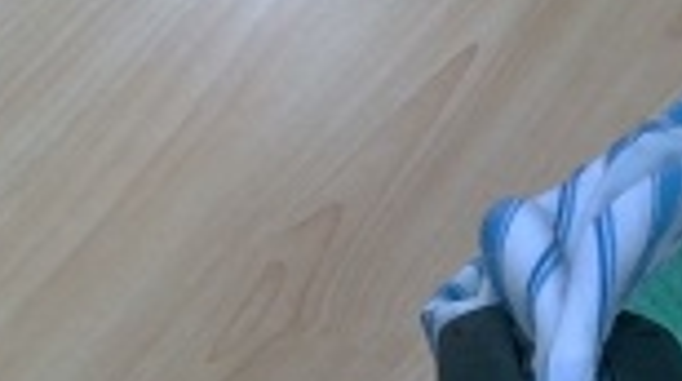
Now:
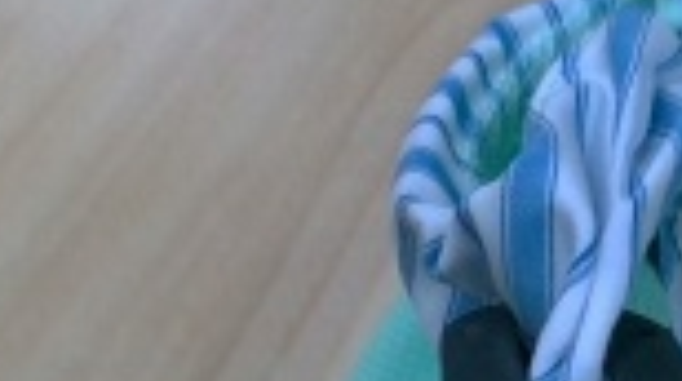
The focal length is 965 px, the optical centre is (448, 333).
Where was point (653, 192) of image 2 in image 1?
moved
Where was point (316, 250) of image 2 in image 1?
out of view
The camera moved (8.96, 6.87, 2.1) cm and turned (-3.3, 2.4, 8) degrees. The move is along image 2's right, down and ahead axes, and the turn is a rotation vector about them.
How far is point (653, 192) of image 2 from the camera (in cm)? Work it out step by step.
Match in image 1: it moved, so can't triangulate
Depth ≈ 9.4 cm
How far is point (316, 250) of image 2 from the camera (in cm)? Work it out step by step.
Match in image 1: out of view, so can't triangulate
Depth ≈ 21.0 cm
